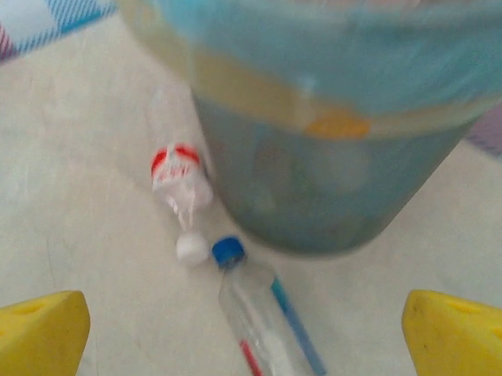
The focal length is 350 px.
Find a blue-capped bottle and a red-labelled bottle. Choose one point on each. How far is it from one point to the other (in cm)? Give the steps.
Blue-capped bottle: pixel (266, 319), depth ≈ 33.0 cm
Red-labelled bottle: pixel (178, 178), depth ≈ 35.3 cm
Difference in the image plane ≈ 16.0 cm
Depth difference = 35.3 - 33.0 = 2.3 cm
Straight-line distance = √(difference in the image plane² + depth difference²) = √(16.0² + 2.3²) = 16.2 cm
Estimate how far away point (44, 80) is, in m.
0.549
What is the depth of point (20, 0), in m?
0.597
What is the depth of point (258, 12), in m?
0.129
